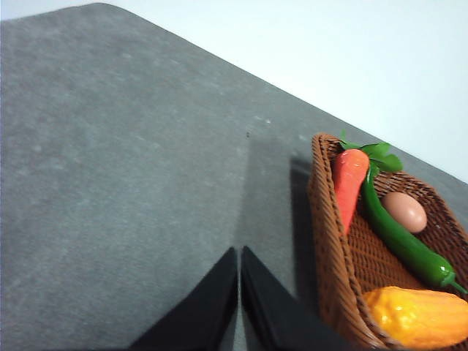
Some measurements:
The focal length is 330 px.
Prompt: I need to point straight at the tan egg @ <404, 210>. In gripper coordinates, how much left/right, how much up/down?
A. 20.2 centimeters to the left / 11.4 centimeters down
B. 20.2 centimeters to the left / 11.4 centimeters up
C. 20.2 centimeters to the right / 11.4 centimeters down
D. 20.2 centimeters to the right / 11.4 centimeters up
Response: C.

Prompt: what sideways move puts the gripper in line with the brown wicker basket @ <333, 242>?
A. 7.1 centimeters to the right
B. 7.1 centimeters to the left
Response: A.

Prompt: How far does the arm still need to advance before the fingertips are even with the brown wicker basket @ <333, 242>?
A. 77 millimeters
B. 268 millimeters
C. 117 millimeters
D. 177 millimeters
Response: C.

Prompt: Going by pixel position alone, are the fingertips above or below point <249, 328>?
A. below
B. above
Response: B.

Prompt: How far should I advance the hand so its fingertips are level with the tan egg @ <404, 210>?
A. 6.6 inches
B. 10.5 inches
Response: B.

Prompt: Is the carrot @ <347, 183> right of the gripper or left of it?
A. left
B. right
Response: B.

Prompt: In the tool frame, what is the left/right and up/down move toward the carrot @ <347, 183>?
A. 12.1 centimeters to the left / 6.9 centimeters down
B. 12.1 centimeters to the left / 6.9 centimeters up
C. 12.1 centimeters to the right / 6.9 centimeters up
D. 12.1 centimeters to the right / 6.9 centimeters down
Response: D.

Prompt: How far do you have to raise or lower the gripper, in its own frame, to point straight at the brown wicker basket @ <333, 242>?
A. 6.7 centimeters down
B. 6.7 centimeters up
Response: A.

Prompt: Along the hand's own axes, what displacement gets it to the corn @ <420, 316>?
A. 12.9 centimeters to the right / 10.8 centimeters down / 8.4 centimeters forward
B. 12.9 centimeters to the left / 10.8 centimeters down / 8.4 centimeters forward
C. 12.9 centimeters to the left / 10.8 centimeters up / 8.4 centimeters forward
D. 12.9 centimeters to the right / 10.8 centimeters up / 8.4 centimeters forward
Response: A.

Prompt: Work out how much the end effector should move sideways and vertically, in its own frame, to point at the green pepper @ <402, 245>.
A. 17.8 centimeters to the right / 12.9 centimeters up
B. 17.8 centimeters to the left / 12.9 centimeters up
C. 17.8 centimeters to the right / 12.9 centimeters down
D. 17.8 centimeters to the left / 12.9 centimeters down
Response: C.

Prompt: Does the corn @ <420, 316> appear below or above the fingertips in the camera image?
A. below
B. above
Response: A.

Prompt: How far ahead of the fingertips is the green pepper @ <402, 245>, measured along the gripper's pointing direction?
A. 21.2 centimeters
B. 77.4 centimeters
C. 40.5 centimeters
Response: A.

